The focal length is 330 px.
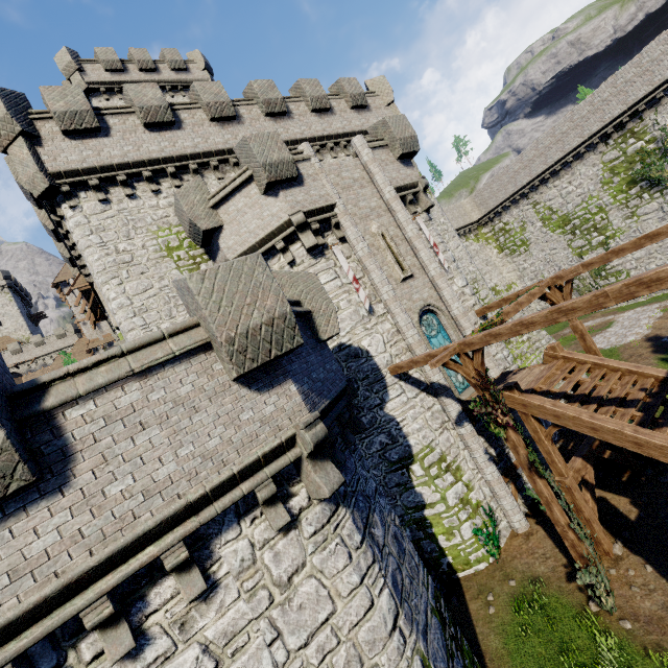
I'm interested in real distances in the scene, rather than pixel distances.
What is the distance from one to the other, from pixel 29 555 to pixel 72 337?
6617 centimetres

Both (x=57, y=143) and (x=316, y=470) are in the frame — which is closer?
(x=316, y=470)

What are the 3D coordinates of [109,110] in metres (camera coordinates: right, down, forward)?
(-9.58, -9.53, 14.22)

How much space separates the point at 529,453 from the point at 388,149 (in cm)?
1376

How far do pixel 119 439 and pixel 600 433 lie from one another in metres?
10.8

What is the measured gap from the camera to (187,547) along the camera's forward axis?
506 cm

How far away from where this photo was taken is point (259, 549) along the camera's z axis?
5578 mm

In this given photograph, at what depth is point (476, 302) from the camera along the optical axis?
51.4ft

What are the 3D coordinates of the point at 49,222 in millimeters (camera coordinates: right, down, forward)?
(-14556, -5689, 17094)

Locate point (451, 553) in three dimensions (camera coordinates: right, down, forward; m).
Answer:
(4.29, 8.02, 12.20)

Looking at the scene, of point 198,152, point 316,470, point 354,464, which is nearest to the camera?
point 316,470

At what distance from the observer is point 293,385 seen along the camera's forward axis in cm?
621

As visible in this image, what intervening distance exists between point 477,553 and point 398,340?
26.8ft

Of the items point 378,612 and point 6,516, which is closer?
point 6,516

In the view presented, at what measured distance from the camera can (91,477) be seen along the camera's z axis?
4.57m

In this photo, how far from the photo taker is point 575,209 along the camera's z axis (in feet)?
96.5

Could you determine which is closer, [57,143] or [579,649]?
[579,649]

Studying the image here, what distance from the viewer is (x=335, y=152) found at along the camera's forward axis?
19.4m

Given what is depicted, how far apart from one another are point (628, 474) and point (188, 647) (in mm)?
14192

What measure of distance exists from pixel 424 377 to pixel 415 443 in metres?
2.52

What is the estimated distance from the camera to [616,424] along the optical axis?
848 centimetres

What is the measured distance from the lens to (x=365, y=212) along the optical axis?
47.0ft

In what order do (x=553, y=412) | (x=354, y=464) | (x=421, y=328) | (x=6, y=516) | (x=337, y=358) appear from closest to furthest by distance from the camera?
(x=6, y=516), (x=354, y=464), (x=553, y=412), (x=337, y=358), (x=421, y=328)
